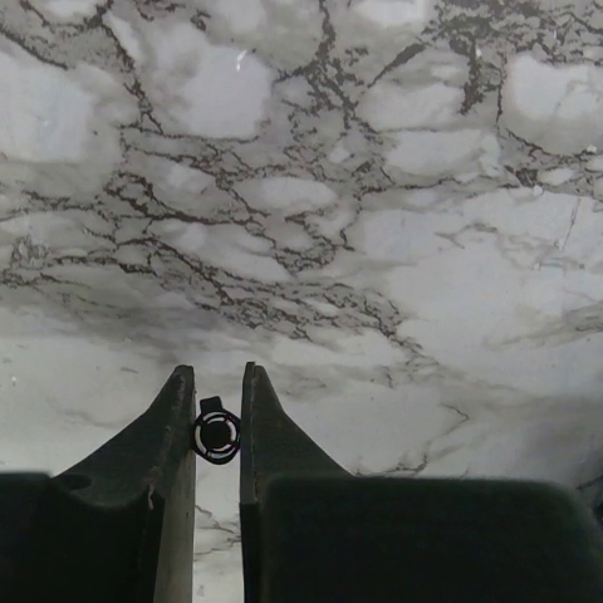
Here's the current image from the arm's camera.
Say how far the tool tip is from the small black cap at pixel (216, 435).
17 mm.
